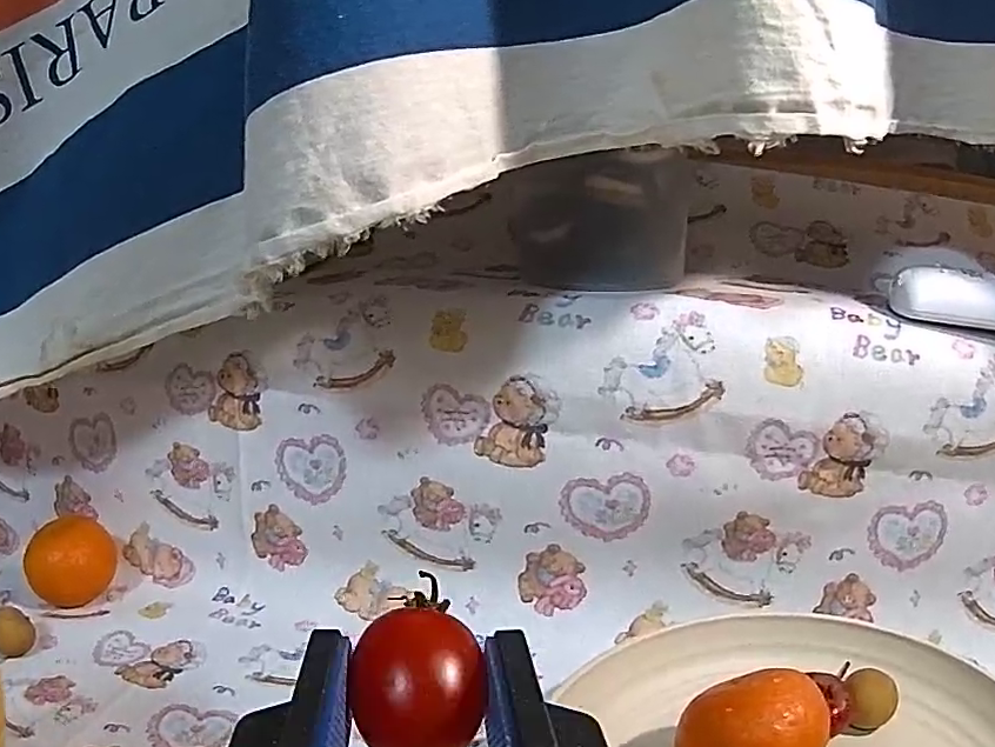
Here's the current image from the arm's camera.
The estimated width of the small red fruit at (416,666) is 2.6 centimeters.
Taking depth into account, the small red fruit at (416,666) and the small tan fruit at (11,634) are 26.2 centimeters apart.
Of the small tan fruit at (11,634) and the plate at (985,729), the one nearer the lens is the plate.
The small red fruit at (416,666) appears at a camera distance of 11.4 centimeters.
